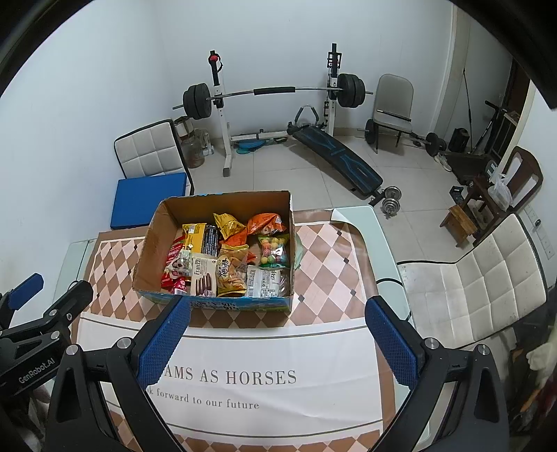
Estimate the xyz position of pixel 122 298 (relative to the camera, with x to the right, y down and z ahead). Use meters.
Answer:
(-0.422, 0.171, 0.455)

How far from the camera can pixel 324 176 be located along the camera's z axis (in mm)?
1792

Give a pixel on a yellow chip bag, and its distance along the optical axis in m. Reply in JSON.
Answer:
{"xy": [229, 274], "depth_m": 0.410}

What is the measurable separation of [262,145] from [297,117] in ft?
1.561

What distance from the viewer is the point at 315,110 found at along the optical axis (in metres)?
1.903

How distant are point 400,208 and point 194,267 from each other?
5.368 feet

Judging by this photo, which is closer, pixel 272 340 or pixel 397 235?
pixel 272 340

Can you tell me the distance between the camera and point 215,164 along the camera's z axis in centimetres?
198.9

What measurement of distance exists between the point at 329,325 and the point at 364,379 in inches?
5.70

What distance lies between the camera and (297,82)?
1619 mm

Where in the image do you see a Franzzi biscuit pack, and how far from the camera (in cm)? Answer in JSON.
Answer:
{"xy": [204, 278], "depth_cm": 43.6}

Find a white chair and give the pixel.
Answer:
(480,278)

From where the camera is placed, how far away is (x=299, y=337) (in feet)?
1.316

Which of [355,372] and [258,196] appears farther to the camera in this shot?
[258,196]

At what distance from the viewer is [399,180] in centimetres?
172.5

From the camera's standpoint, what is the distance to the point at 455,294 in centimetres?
67.4

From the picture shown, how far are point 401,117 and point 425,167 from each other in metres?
0.632

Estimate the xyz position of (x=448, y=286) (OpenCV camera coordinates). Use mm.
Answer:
(753, 225, 701)

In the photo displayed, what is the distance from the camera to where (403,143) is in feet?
6.944

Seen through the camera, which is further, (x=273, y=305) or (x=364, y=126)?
(x=364, y=126)

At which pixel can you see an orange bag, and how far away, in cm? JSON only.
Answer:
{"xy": [266, 224], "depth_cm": 50.1}
